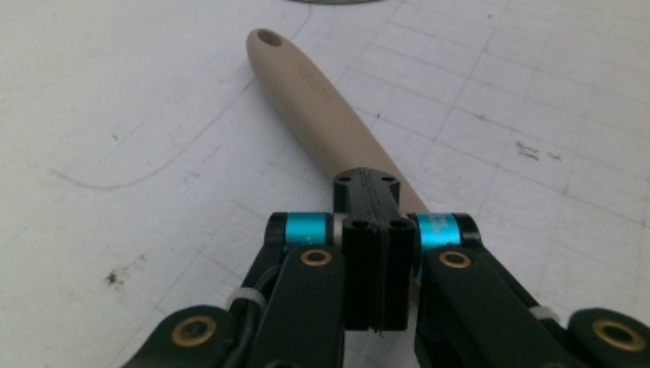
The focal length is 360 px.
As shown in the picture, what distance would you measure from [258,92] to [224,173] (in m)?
0.042

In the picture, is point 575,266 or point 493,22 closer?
point 575,266

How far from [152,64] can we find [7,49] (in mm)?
77

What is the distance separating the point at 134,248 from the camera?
11.6 cm

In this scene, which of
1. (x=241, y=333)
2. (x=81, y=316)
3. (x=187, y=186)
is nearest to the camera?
(x=241, y=333)

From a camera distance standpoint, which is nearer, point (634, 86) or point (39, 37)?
point (634, 86)

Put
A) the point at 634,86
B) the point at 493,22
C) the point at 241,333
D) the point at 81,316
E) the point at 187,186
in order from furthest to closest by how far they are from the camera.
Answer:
the point at 493,22, the point at 634,86, the point at 187,186, the point at 81,316, the point at 241,333

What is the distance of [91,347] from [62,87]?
117mm

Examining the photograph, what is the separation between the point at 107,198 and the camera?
0.416ft

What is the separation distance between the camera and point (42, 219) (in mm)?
123

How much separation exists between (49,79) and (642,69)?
26.2 centimetres

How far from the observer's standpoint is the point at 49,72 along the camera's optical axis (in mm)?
165

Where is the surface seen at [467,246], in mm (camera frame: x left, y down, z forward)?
(-29, 13, 74)

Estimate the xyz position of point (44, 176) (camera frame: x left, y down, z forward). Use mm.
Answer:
(103, -3, 133)

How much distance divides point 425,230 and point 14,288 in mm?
123

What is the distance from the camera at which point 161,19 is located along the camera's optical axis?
0.607 feet

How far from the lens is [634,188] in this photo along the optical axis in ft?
0.403

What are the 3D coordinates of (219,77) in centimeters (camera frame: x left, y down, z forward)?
(4.6, -4.7, 15.9)

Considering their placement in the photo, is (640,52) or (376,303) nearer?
(376,303)

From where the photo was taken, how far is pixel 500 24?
175mm

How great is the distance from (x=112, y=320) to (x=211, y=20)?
14.6 centimetres

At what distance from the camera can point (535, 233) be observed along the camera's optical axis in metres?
0.115

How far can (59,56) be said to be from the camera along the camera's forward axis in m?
0.171
